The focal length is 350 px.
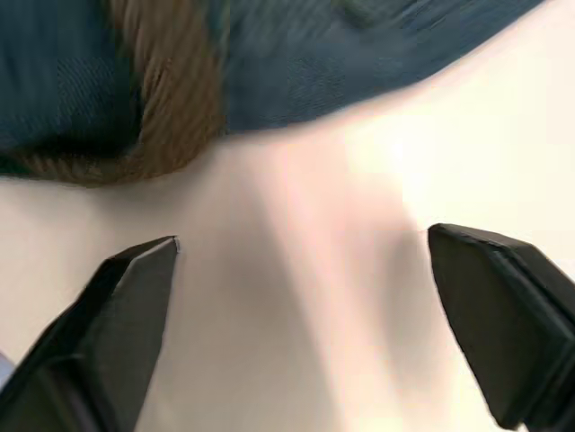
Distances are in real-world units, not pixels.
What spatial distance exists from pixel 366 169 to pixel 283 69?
0.131ft

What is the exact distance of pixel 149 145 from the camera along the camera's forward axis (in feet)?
0.28

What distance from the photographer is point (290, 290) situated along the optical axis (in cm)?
11.2

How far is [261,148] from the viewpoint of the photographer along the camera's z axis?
0.11m

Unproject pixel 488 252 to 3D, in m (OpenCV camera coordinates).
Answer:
(0.041, 0.008, 0.071)

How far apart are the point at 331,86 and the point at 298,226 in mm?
45

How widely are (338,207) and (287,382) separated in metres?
0.06

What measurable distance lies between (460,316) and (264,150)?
0.07 m

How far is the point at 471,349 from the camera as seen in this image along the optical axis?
3.07 inches

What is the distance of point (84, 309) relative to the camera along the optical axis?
63 millimetres

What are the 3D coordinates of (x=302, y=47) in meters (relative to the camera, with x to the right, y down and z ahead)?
(0.005, -0.049, 0.105)

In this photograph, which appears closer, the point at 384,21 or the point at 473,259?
the point at 473,259

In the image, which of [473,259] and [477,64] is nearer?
[473,259]

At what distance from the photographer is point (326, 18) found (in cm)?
10.5

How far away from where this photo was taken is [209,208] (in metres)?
0.11

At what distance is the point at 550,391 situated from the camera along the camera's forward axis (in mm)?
60

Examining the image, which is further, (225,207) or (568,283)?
(225,207)

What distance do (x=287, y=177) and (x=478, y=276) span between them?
2.40 inches

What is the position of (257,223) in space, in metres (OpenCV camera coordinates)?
(-0.009, 0.004, 0.113)

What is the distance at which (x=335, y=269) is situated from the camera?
0.367 ft

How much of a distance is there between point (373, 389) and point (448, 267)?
0.05 meters
